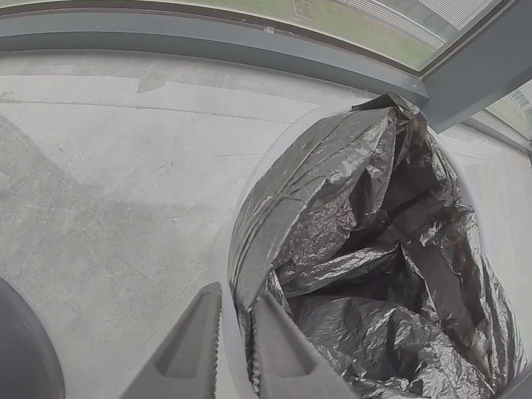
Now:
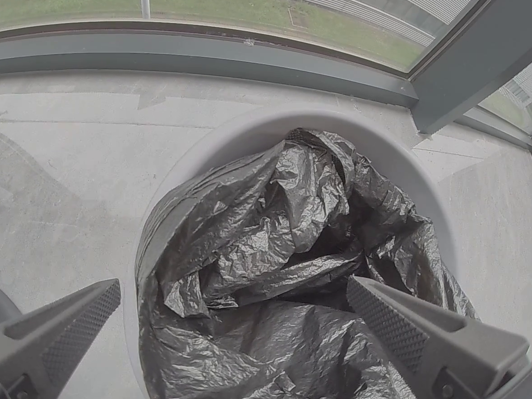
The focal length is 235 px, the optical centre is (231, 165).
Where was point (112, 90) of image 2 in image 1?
[124, 72]
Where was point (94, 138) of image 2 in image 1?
[106, 122]
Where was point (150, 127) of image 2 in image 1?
[165, 112]
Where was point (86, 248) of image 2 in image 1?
[100, 237]
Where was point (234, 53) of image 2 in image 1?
[252, 40]
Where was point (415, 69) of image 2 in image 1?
[427, 68]
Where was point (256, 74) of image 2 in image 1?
[273, 62]
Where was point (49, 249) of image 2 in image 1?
[59, 239]
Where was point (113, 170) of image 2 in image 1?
[128, 156]
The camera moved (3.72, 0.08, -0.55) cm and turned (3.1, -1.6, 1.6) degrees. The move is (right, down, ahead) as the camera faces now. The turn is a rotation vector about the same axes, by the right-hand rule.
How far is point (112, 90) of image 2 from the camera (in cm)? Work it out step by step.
Same point in image 1: (124, 72)
Lens distortion: too large to triangulate
Depth by eye ≈ 38.5 cm
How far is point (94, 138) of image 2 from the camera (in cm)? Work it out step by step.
Same point in image 1: (106, 122)
Lens distortion: too large to triangulate
Depth by eye ≈ 34.6 cm
